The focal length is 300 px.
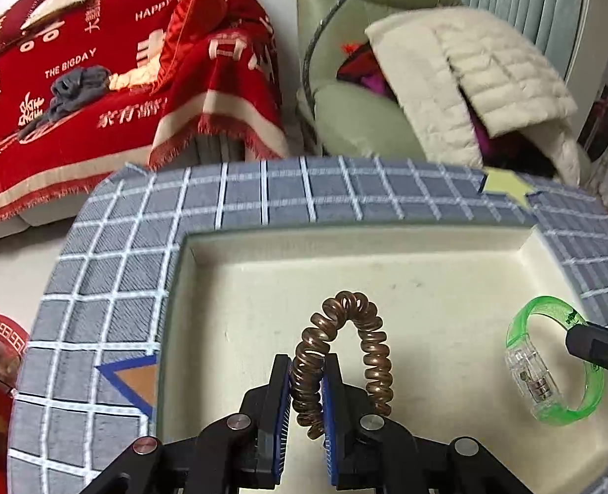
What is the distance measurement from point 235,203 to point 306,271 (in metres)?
0.10

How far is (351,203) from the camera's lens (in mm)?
265

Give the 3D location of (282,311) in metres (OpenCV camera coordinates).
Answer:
(-0.014, 0.040, 0.186)

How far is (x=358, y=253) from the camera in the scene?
21.7 centimetres

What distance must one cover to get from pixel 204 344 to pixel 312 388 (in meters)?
0.09

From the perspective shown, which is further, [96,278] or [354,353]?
[96,278]

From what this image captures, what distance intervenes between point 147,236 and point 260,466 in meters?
0.22

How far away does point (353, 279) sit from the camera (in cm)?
20.5

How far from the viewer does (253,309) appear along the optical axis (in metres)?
0.19

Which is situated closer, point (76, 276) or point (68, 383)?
point (68, 383)

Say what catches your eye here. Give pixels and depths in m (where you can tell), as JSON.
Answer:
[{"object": "cream tray", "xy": [224, 323], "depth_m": 0.178}, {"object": "green bracelet", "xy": [545, 308]}, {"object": "brown spiral coil bracelet", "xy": [343, 338]}, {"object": "white jacket", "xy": [476, 76], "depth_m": 0.446}, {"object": "red blanket-covered sofa", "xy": [106, 86], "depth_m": 0.861}]

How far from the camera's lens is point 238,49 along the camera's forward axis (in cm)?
59.9

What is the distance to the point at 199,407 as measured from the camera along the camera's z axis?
0.460 ft

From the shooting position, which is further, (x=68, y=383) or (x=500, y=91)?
(x=500, y=91)

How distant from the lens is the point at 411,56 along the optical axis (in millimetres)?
533

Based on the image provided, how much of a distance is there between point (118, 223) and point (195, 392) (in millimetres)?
180

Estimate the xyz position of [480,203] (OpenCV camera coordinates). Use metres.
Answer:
(0.185, -0.051, 0.283)

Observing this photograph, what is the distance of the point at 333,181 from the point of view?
0.28m
